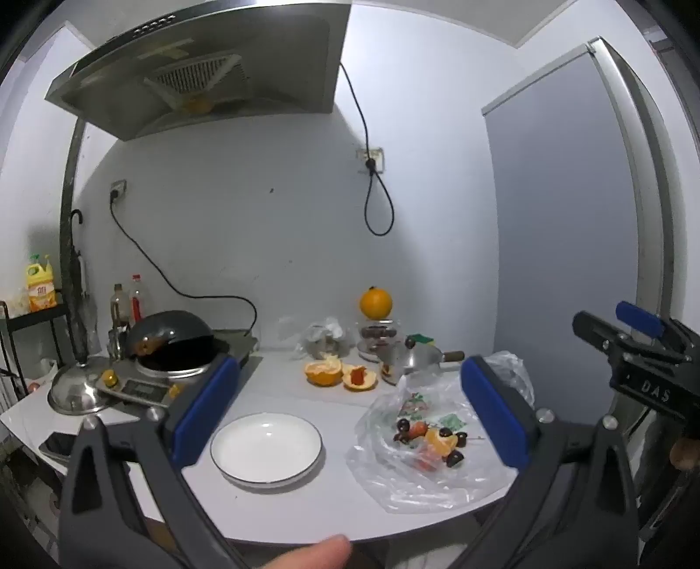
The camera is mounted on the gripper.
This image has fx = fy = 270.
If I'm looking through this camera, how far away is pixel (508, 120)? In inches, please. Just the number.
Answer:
22.3
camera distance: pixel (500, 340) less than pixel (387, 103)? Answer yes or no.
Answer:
yes
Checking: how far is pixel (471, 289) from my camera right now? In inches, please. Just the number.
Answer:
37.5
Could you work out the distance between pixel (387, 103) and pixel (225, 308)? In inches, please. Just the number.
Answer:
37.4
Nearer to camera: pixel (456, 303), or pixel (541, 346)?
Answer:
pixel (541, 346)
